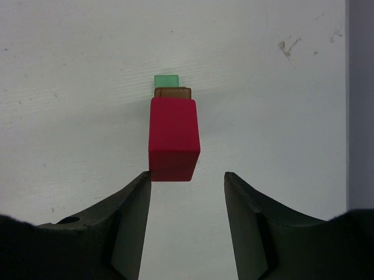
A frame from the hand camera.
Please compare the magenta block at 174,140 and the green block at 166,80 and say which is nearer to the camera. The magenta block.
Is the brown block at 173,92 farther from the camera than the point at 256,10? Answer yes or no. No.
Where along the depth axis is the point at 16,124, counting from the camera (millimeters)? 289 mm.
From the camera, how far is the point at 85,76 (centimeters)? 29.1 cm.
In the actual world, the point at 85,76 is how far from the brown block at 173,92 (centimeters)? 16.8 cm.
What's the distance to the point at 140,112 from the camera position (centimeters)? 31.1 cm.
